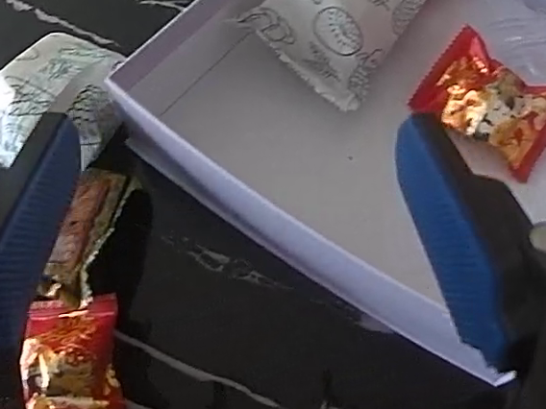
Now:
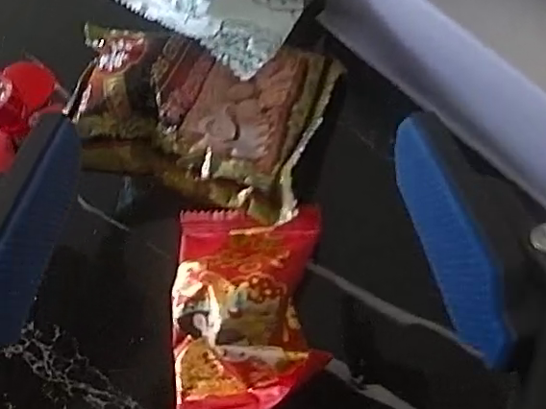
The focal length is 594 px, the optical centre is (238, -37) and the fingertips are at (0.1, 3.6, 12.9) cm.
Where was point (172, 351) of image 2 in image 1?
[24, 405]
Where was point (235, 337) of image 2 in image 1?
[61, 391]
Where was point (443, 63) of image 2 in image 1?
[207, 180]
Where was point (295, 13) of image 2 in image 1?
[94, 146]
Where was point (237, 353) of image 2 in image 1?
[60, 402]
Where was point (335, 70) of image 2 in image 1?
[131, 187]
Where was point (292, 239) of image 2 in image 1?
[99, 319]
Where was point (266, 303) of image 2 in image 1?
[81, 366]
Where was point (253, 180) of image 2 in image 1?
[60, 278]
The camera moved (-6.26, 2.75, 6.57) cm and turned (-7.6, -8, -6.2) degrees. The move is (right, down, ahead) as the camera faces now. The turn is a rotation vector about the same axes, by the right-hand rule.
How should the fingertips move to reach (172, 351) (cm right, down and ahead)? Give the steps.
In image 1: (24, 405)
Lens distortion: too large to triangulate
Depth ~ 18.2 cm
Right of the camera ~ -2.4 cm
Down from the camera ~ 14.2 cm
Offset = (right, down, depth) - fingertips = (-2.4, 14.2, 18.2) - (0.1, 3.6, 12.9) = (-2.5, 10.6, 5.3) cm
Would closing now pinch that exact spot? no
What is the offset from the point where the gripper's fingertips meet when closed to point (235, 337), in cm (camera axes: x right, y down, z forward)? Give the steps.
In image 1: (61, 391)
Lens distortion: too large to triangulate
Depth ~ 16.1 cm
Right of the camera ~ -0.1 cm
Down from the camera ~ 11.8 cm
Offset = (right, down, depth) - fingertips = (-0.1, 11.8, 16.1) - (0.1, 3.6, 12.9) = (-0.2, 8.2, 3.2) cm
Would closing now pinch that exact spot? no
